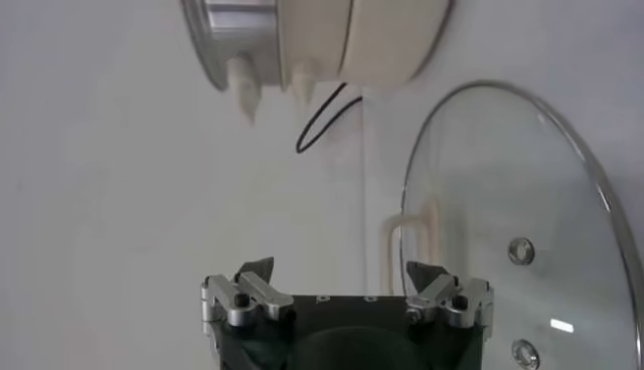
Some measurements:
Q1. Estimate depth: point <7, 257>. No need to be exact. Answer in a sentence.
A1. In this image, the depth of point <7, 257> is roughly 22 in.

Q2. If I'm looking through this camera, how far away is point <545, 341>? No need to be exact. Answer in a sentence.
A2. The depth at point <545, 341> is 7 in.

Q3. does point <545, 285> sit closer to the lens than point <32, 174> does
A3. yep

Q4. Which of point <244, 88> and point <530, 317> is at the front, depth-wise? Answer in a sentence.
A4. In this photo, of point <244, 88> and point <530, 317>, the one closer to the camera is point <530, 317>.

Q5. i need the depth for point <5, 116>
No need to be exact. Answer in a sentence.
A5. Looking through the camera, point <5, 116> is about 22 in away.

